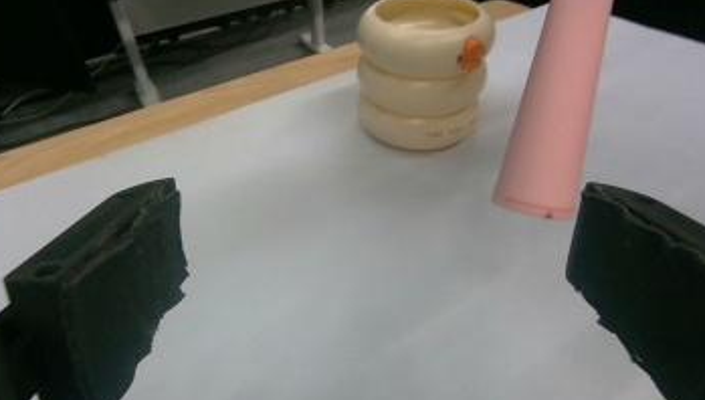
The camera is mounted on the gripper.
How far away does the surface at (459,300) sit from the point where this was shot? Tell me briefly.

257 millimeters.

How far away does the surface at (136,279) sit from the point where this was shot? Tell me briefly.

73 millimeters.

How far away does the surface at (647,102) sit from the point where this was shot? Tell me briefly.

407 millimeters.

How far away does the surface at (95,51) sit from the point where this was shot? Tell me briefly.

1641 millimeters.

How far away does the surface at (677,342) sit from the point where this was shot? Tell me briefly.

71 millimeters.

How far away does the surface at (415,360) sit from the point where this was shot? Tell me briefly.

230 millimeters.

